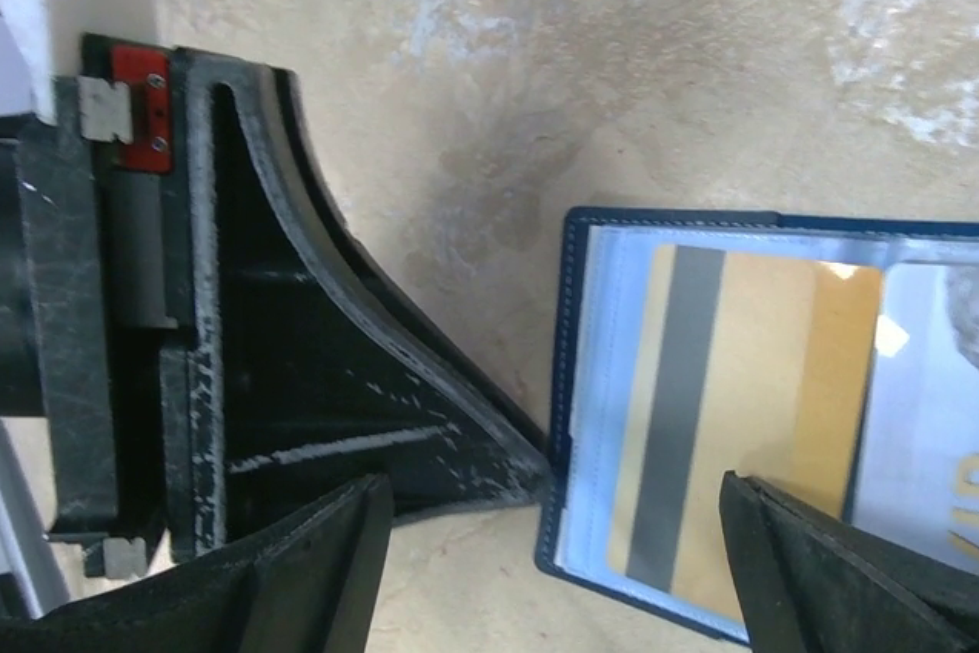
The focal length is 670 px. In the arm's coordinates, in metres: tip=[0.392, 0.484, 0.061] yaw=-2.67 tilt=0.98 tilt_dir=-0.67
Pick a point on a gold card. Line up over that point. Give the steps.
Gold card: pixel (758, 321)
Going straight down, the gripper lands at: (618, 447)
Offset right in the picture ≈ 0.037 m
Offset up in the picture ≈ 0.031 m
Picture right, in the arm's axes = (cos(yaw), sin(yaw)) = (cos(-2.67), sin(-2.67)) = (-0.891, -0.454)
Picture up, in the arm's axes = (-sin(yaw), cos(yaw)) = (0.454, -0.891)
Move = offset right × picture right + offset up × picture up = 0.037 × (-0.891, -0.454) + 0.031 × (0.454, -0.891) = (-0.019, -0.044) m
New position = tip + move = (0.392, 0.484) + (-0.019, -0.044) = (0.373, 0.440) m
Distance to move = √((-0.019)² + (-0.044)²) = 0.048 m
Lined up before moving (within 0.02 m)? 0.048 ≥ 0.02, so no
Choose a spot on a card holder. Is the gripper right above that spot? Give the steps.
Card holder: pixel (627, 524)
Going straight down, the gripper lands at: (618, 447)
Offset right in the picture ≈ 0.001 m
Offset up in the picture ≈ -0.020 m
Picture right, in the arm's axes = (cos(yaw), sin(yaw)) = (cos(-2.67), sin(-2.67)) = (-0.891, -0.454)
Picture up, in the arm's axes = (-sin(yaw), cos(yaw)) = (0.454, -0.891)
Move = offset right × picture right + offset up × picture up = 0.001 × (-0.891, -0.454) + (-0.020) × (0.454, -0.891) = (-0.010, 0.017) m
New position = tip + move = (0.392, 0.484) + (-0.010, 0.017) = (0.382, 0.501) m
Distance to move = √((-0.010)² + 0.017²) = 0.01972 m
Lined up (within 0.02 m)? 0.01972 < 0.02, so yes
